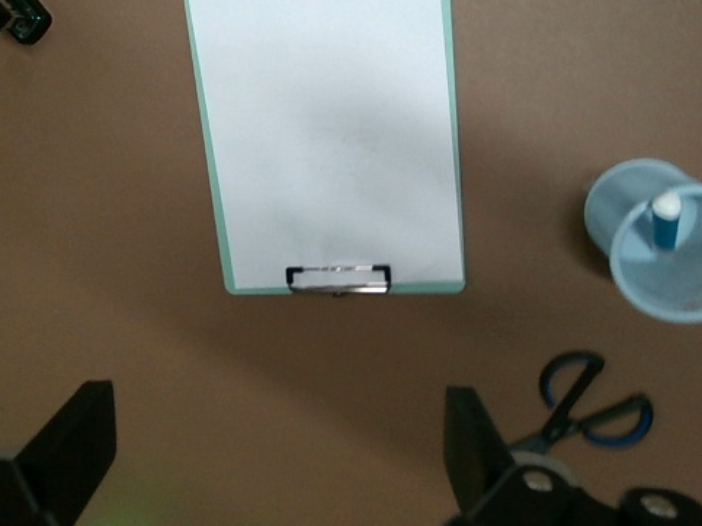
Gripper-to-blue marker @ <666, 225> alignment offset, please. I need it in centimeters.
23 cm to the right and 2 cm up, roughly.
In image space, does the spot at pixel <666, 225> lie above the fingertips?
Yes.
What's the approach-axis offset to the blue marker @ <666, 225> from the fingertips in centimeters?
Close to 19 cm.
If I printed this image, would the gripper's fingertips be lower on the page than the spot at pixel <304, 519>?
No.
